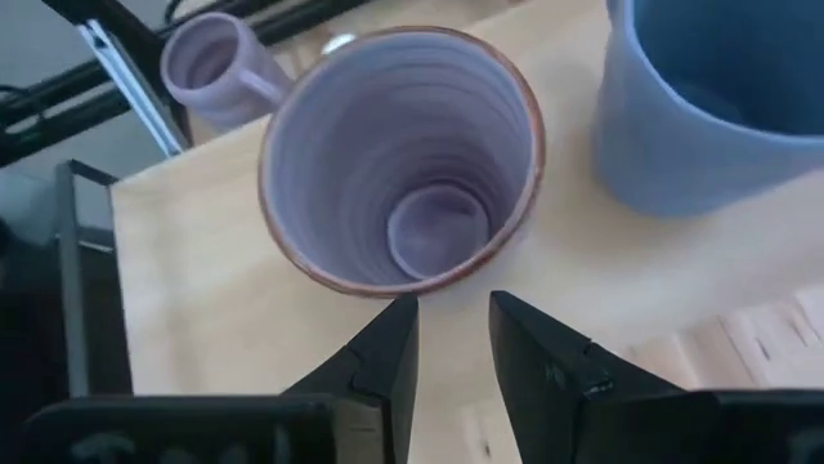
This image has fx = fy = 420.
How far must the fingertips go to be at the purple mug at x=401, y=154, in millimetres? 92 millimetres
